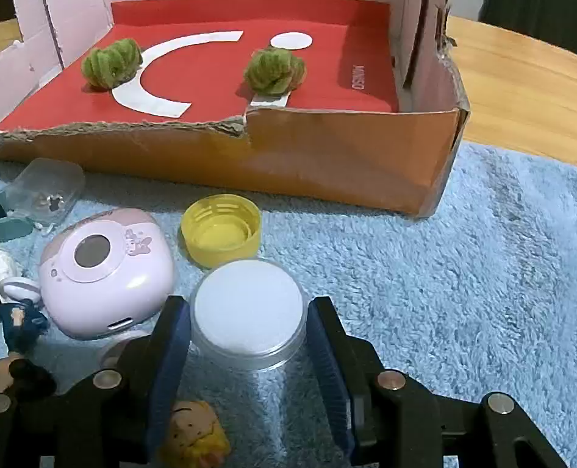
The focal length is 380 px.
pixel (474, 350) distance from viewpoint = 120 mm
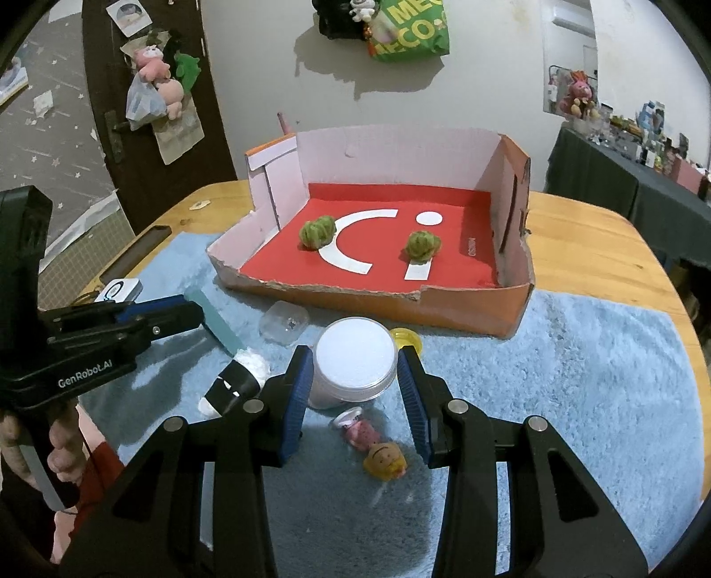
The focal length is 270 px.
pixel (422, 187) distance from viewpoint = 335 mm
